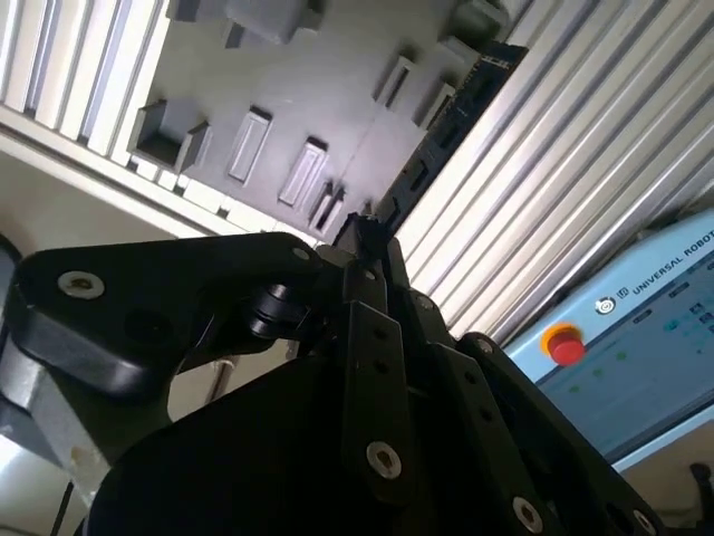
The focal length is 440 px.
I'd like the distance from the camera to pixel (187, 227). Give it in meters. Close to 0.382 m.
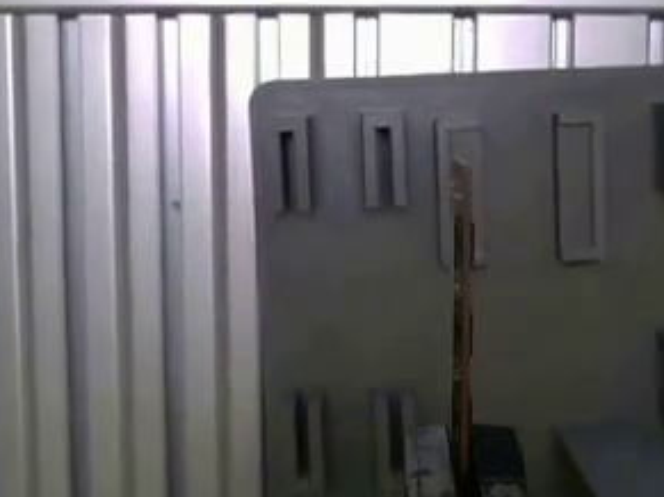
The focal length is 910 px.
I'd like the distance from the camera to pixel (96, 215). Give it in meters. Close to 0.368 m.
